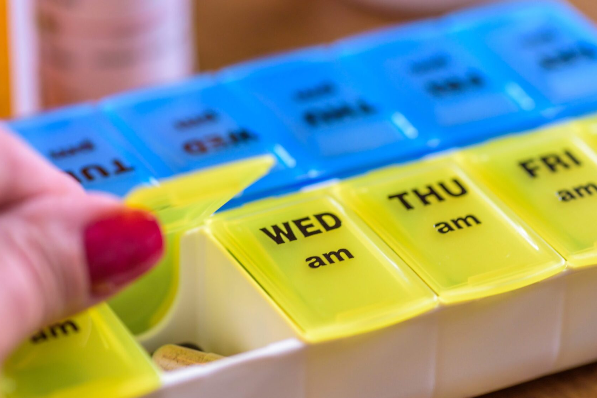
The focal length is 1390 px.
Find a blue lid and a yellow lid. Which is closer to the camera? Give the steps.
Blue lid: at (86, 148), depth ≈ 26.2 cm
Yellow lid: at (452, 230), depth ≈ 23.7 cm
Depths: 23.7 < 26.2
Closer: yellow lid
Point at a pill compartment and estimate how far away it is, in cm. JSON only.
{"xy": [340, 308], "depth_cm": 22.0}
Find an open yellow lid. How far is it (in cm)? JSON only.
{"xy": [175, 222], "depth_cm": 23.5}
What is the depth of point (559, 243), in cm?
23.6
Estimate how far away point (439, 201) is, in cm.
24.3
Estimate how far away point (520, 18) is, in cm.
30.3
